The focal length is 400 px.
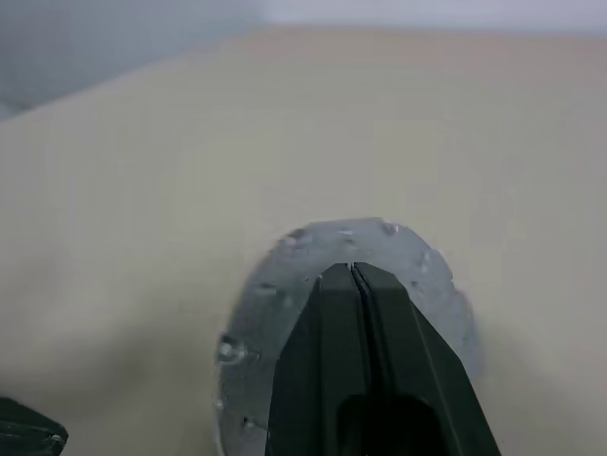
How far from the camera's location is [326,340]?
6.5 cm

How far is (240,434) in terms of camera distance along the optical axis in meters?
0.087

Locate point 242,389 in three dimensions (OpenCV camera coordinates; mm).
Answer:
(-14, 37, 90)

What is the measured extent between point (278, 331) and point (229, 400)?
0.061 ft

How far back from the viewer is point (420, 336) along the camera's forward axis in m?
0.066

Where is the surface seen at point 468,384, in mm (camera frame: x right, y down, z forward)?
(26, 25, 62)

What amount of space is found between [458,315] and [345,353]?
0.070 metres

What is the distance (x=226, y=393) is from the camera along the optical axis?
0.089 meters

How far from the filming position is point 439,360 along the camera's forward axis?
64 mm

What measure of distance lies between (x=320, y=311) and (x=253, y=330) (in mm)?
30

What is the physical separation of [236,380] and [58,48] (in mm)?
1097

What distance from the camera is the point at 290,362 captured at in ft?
0.211

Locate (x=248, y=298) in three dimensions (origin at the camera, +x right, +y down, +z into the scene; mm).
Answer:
(-14, 18, 99)

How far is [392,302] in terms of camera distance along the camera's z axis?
73 millimetres

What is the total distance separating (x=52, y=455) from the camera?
12.0 cm

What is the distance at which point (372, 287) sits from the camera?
0.078 m

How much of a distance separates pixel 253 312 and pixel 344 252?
28 mm
